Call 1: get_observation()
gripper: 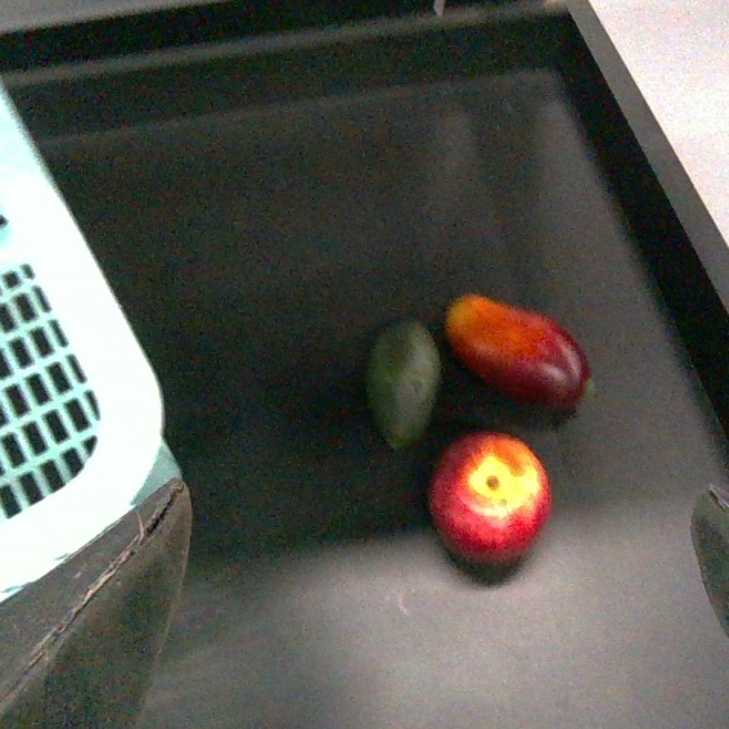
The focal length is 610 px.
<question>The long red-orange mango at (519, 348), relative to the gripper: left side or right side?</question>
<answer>Right, no doubt.</answer>
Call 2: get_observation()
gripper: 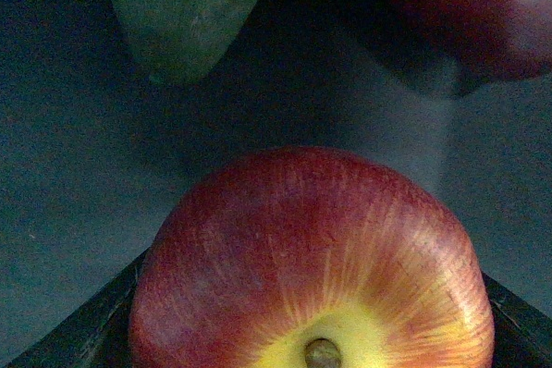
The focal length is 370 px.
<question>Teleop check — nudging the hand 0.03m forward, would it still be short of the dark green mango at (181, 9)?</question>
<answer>Yes</answer>
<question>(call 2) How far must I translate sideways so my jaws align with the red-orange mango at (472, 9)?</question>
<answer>Should be 0.052m to the right.</answer>
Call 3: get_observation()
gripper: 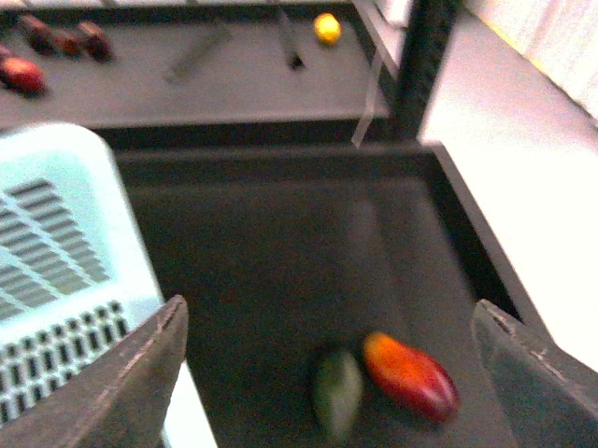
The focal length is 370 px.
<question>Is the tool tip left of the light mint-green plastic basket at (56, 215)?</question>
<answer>No</answer>
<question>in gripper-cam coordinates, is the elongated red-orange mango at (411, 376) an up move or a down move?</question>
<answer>It has to go down to point at the elongated red-orange mango at (411, 376).</answer>
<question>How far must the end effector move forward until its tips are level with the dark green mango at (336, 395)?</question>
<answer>I'd say 0.188m.</answer>
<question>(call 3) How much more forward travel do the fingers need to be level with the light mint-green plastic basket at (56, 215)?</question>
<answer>Approx. 0.173m.</answer>
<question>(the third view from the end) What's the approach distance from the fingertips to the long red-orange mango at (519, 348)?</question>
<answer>Around 0.318m to go.</answer>
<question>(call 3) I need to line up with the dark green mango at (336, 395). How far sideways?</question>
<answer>It's 0.033m to the right.</answer>
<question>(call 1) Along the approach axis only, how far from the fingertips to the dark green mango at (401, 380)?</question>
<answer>About 0.301m along the axis.</answer>
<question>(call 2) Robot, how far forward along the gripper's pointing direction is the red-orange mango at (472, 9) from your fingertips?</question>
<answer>Something like 0.044m.</answer>
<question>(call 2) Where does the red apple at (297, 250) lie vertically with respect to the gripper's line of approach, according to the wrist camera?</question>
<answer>The red apple at (297, 250) is 0.028m up.</answer>
